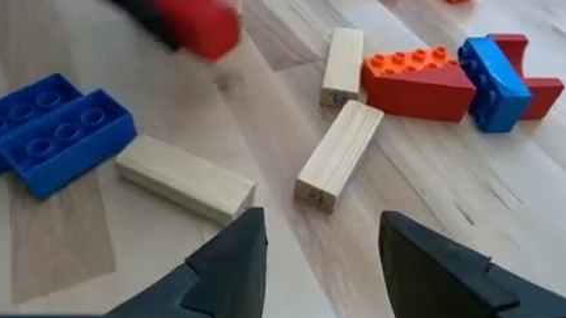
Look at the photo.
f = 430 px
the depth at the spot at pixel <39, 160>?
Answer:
8.8 inches
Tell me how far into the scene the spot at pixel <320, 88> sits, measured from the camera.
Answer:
11.9 inches
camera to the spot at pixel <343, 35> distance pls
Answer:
12.6 inches
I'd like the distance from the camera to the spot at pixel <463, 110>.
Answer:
10.9 inches
